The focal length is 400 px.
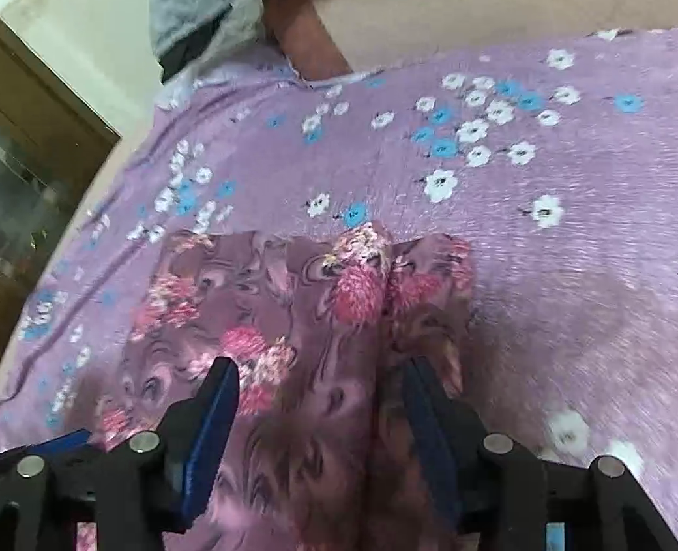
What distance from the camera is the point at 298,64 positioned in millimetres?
457

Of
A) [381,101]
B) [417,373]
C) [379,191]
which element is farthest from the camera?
[381,101]

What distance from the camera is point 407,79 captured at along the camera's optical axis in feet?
1.158

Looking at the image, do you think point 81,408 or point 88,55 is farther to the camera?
point 88,55

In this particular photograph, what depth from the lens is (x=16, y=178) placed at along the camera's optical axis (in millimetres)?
836

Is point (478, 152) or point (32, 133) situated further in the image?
point (32, 133)

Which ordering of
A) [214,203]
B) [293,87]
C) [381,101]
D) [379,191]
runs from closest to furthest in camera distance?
1. [379,191]
2. [381,101]
3. [214,203]
4. [293,87]

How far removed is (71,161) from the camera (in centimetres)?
96.5

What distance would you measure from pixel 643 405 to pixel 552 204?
0.394 feet

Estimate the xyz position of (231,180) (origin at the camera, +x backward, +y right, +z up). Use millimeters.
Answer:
(-401, -111, 98)

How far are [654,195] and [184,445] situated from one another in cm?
23.9

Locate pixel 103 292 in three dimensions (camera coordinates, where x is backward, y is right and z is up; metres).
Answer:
(-0.415, -0.275, -0.022)

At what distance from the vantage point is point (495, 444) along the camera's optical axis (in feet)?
0.249

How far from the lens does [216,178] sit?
41.9cm

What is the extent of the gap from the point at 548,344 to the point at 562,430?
41 millimetres

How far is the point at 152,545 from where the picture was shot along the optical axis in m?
0.050

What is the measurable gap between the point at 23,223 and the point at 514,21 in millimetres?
1196

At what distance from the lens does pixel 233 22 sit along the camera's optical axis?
55.4 cm

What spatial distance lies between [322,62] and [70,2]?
895 mm

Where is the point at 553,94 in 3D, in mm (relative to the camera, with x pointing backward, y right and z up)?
(-241, 158, 129)

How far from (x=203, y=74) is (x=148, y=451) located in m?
0.567

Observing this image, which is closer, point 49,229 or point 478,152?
point 478,152

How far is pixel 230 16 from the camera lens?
584mm
